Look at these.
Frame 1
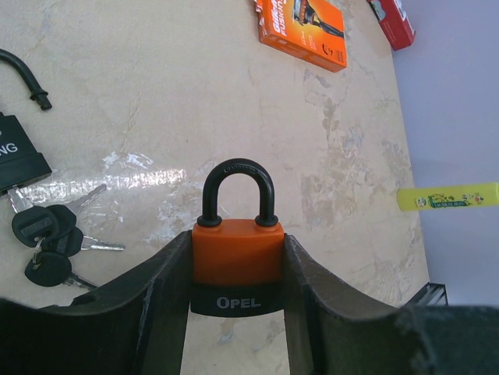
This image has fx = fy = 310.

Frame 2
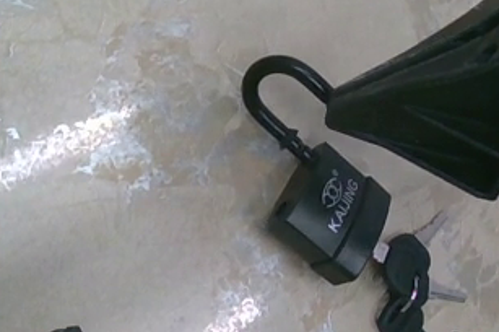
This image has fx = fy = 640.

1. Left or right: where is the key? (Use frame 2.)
Right.
